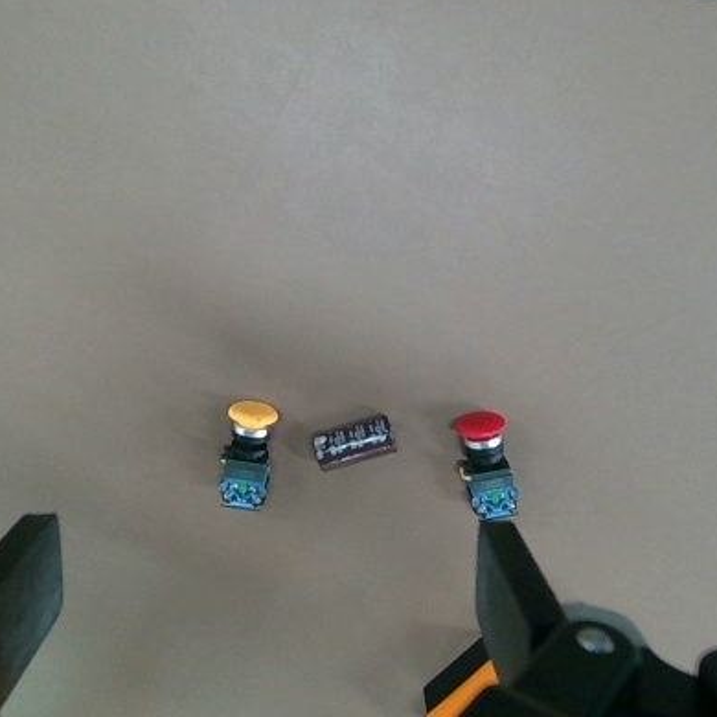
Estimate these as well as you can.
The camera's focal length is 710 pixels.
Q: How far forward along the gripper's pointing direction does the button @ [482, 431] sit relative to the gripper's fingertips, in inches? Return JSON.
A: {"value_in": 14.9}
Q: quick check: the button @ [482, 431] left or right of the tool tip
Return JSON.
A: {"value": "right"}
